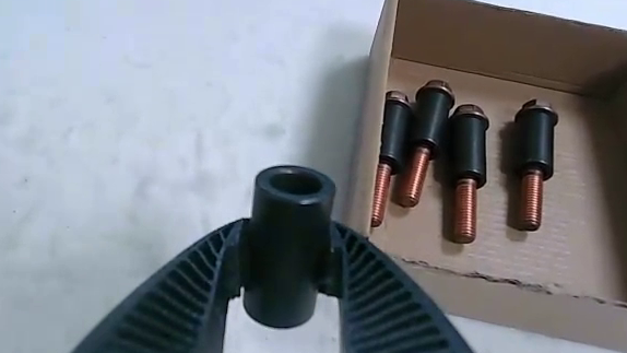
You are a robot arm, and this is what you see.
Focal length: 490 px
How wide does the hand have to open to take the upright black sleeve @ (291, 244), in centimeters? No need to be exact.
about 2 cm
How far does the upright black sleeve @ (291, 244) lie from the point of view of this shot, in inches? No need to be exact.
about 5 in
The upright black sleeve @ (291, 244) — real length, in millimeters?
about 43 mm
